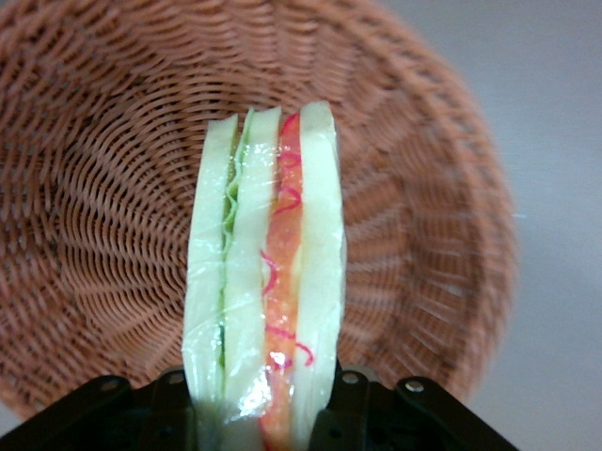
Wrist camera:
3D distance between the surface at (531, 301) and the wrapped sandwich at (269, 283): 0.21 metres
the woven basket at (103, 187) ↔ the surface at (367, 17) distance: 0.17 metres
the wrapped sandwich at (269, 283) depth from viewpoint: 0.11 metres
